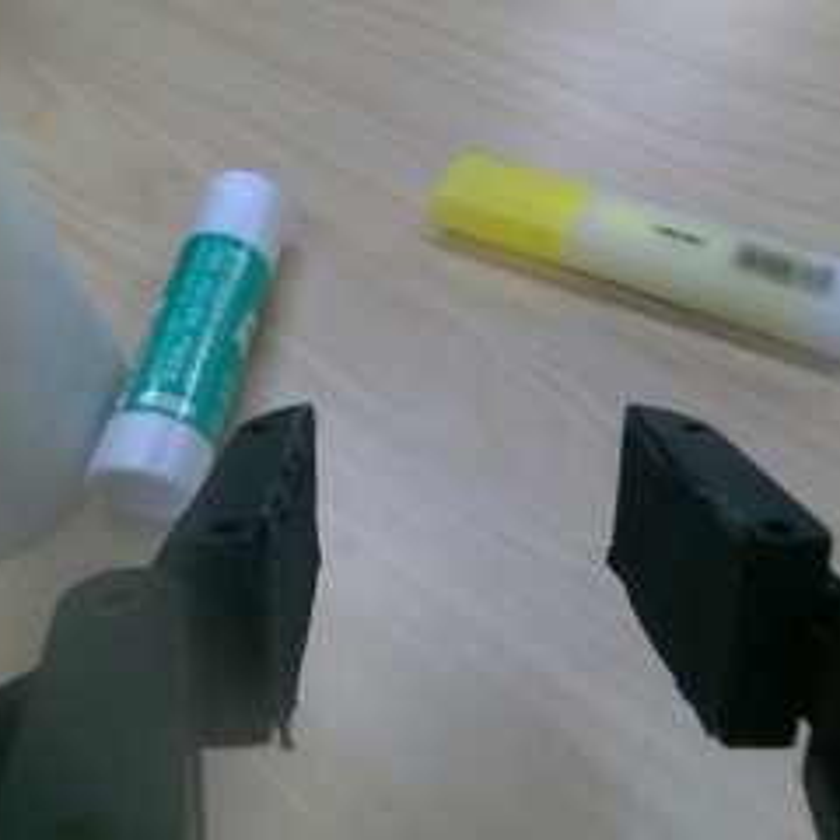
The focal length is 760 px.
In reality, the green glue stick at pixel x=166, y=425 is 2 cm wide.
